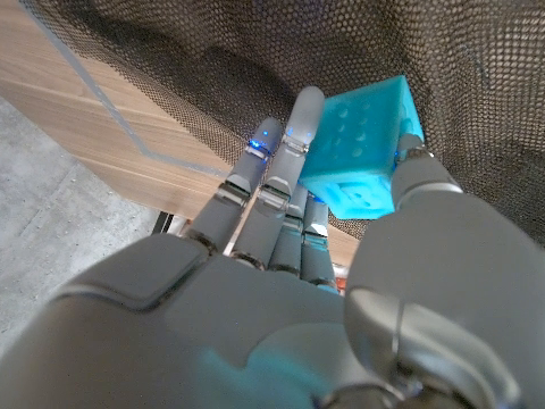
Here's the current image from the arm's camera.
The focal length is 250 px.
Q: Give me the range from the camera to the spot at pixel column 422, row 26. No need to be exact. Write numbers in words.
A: One hundred forty-four millimetres
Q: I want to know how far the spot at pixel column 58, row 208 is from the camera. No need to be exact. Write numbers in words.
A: Five hundred forty-nine millimetres
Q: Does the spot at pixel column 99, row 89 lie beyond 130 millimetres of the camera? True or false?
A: True
